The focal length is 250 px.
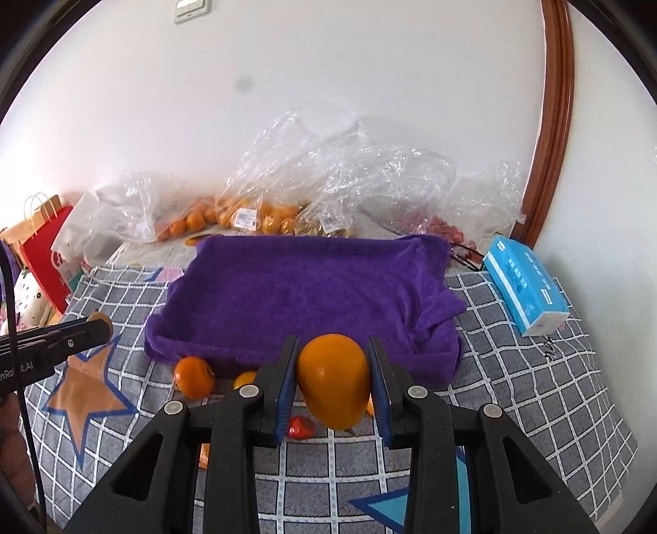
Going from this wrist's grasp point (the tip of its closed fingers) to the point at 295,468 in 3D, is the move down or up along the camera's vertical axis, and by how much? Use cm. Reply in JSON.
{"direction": "down", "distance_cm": 12.4}

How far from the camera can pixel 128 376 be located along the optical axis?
0.207m

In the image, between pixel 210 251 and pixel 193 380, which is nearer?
pixel 193 380

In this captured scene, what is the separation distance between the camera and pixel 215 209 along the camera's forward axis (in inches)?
17.98

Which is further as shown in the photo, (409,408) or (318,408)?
(318,408)

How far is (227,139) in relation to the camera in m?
0.433

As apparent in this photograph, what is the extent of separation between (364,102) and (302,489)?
566 millimetres

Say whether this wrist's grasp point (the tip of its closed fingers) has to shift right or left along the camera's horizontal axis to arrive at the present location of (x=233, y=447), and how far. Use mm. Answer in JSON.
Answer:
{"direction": "left", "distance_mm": 26}

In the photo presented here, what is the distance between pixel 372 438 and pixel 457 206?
0.425m

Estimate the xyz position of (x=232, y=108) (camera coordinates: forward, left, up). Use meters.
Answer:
(0.393, 0.202, 0.342)

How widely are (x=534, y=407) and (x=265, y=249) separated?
42.3 cm

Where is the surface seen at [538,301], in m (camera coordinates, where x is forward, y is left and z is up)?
(0.246, -0.264, -0.028)

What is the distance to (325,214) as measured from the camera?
39.6 centimetres

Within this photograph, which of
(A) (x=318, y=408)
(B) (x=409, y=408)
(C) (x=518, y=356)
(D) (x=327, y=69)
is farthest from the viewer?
(D) (x=327, y=69)

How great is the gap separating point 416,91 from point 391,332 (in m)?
0.439

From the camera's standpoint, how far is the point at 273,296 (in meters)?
0.323

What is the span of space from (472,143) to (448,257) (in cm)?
28.0

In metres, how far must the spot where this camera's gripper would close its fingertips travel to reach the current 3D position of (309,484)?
0.138

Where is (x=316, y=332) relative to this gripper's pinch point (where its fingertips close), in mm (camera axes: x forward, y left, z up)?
(152, 20, -24)

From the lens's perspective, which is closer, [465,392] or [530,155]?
[465,392]

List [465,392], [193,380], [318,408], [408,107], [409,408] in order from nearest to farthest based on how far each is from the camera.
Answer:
1. [409,408]
2. [318,408]
3. [193,380]
4. [465,392]
5. [408,107]

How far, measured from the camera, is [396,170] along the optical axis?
0.287 meters

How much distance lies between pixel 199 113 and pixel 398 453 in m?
0.640

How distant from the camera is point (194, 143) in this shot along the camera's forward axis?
0.432 m

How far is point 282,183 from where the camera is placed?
427 millimetres

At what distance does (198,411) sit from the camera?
0.066 m

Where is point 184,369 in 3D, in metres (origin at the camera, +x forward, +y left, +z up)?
(0.198, 0.140, -0.085)
